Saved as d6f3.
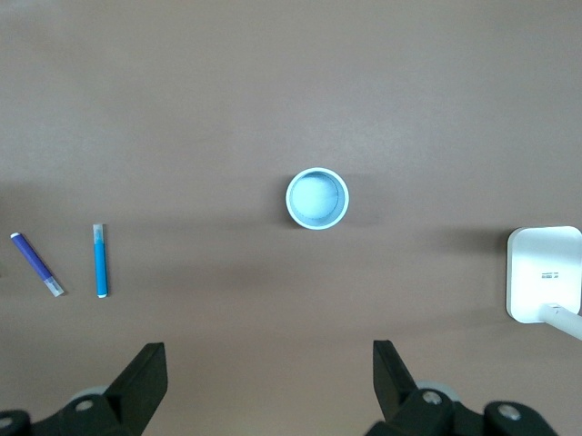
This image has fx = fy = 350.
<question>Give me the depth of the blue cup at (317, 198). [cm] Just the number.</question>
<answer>59.1</answer>
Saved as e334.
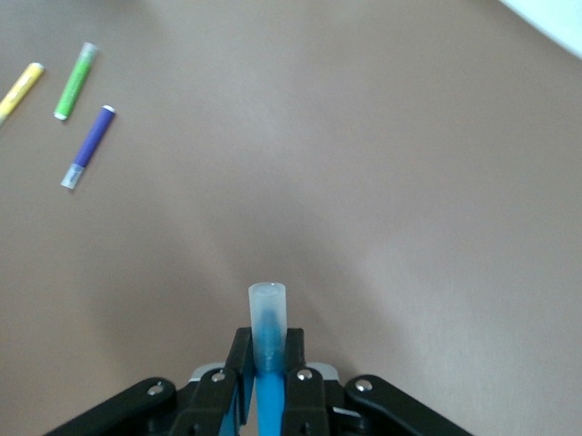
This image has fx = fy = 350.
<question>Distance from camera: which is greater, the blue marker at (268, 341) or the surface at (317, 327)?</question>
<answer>surface at (317, 327)</answer>
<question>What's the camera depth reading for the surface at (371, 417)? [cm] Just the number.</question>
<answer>9.9</answer>
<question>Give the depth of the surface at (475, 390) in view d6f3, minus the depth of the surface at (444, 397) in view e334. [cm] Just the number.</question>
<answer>31.7</answer>
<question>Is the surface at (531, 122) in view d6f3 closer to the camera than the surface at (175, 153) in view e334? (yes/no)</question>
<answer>no</answer>
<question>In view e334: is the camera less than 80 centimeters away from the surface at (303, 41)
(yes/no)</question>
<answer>yes</answer>
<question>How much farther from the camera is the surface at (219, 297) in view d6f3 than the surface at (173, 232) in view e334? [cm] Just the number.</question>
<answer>18.8</answer>
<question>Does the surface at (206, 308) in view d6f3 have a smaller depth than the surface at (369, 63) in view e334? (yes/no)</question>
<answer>no</answer>
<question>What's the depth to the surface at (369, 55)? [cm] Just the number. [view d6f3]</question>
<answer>57.0</answer>
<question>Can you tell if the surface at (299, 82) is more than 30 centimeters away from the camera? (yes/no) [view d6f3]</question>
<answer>yes</answer>
